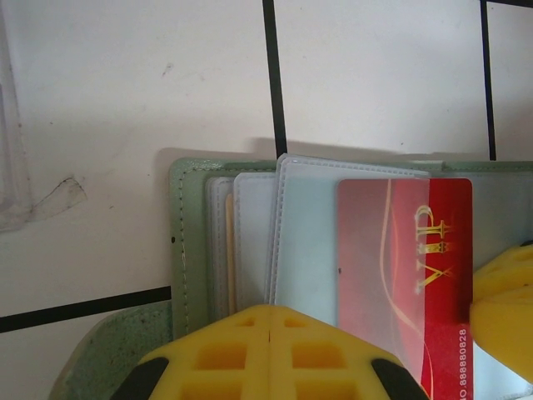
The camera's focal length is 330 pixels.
Input: How far would the fingers have to move in a straight line to touch the red credit card at x=417, y=249, in cm?
Output: ~5.3 centimetres
